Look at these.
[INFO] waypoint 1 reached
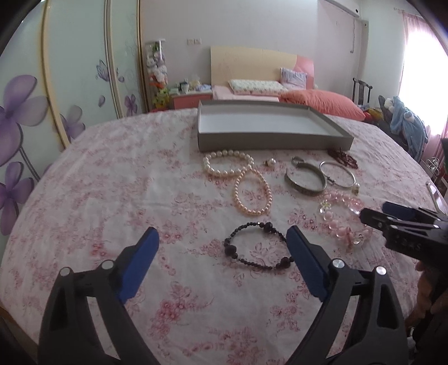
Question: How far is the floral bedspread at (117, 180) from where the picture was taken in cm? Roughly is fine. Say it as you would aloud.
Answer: twenty-three centimetres

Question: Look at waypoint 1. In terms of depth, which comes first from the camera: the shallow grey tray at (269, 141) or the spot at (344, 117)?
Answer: the shallow grey tray at (269, 141)

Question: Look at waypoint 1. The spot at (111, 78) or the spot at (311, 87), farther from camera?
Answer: the spot at (311, 87)

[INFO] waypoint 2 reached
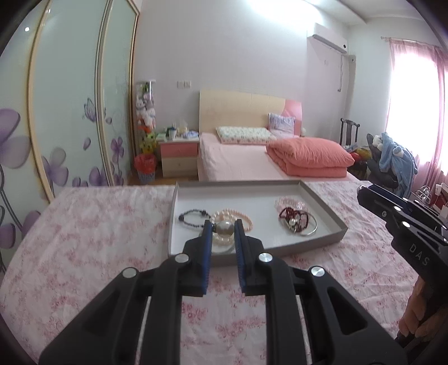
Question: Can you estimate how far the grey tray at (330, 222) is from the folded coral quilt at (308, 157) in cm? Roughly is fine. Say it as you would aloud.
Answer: one hundred centimetres

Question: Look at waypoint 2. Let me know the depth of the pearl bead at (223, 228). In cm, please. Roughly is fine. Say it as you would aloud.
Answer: thirteen centimetres

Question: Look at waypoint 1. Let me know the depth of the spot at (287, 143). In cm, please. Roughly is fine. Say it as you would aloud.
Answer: twenty-eight centimetres

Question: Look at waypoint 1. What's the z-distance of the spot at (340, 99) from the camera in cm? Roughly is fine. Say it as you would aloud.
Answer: one hundred eleven centimetres

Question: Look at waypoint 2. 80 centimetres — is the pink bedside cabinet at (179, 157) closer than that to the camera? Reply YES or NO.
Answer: NO

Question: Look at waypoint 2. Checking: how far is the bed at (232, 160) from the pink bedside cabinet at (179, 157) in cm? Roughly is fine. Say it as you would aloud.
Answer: seventy-nine centimetres

